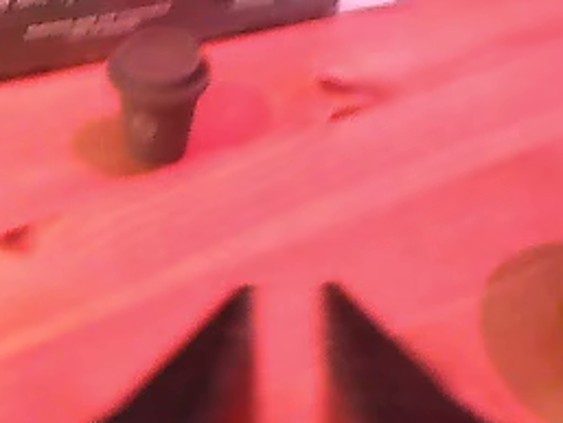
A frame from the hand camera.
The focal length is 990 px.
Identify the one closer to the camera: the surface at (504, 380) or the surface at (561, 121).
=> The surface at (504, 380)
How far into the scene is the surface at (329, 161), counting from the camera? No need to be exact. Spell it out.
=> Thirty-seven centimetres
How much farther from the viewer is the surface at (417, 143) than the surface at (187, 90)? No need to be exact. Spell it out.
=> Five centimetres
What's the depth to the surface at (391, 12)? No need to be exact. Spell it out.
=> Forty-four centimetres
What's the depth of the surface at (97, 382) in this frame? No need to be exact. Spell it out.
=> Twenty-nine centimetres
